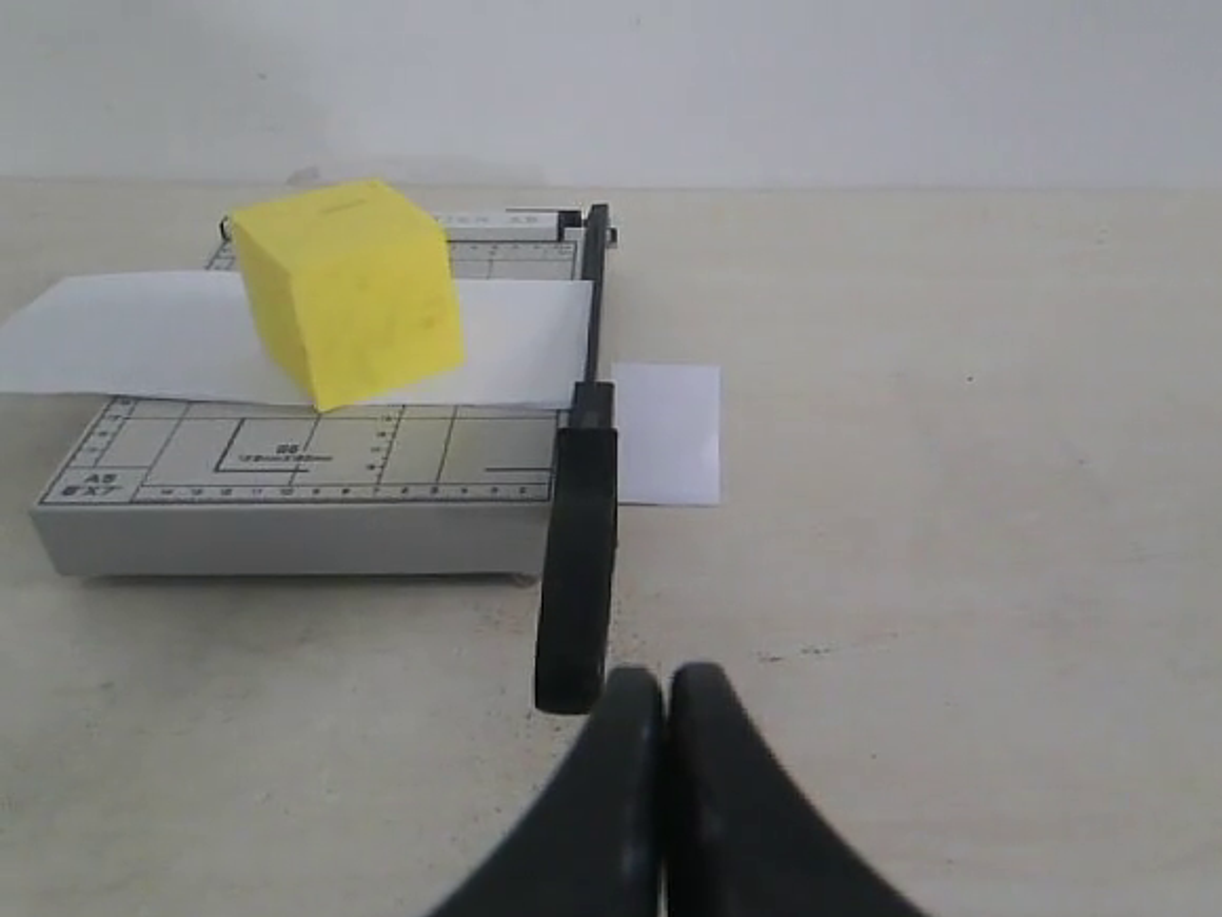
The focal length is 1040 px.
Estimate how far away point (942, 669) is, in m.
0.347
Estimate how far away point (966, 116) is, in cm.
63.6
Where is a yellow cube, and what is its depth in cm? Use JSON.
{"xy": [344, 264], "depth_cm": 37.1}
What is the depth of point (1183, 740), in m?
0.324
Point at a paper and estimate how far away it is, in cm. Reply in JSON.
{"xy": [666, 405], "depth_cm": 47.0}
